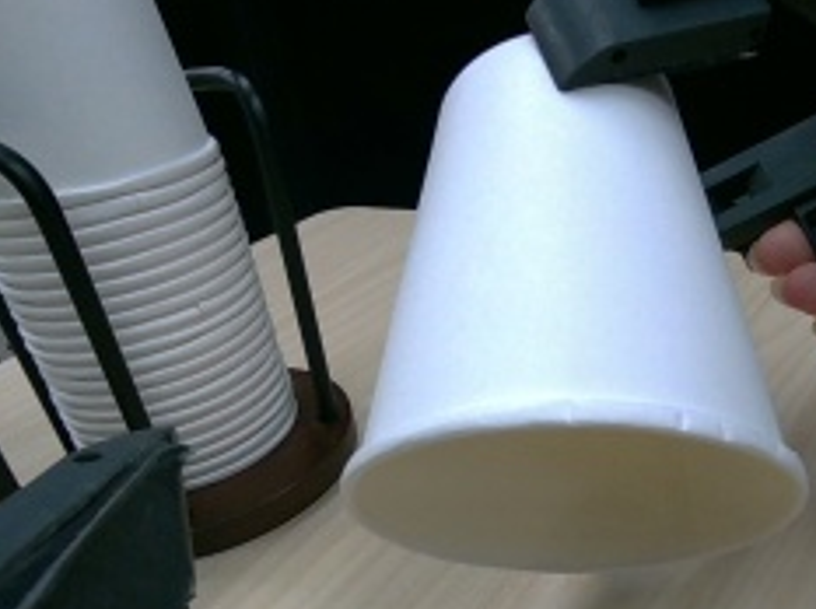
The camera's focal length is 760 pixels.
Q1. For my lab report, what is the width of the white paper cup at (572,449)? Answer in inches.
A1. 2.3

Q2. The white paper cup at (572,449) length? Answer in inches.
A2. 3.6

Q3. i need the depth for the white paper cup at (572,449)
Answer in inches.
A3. 4.2

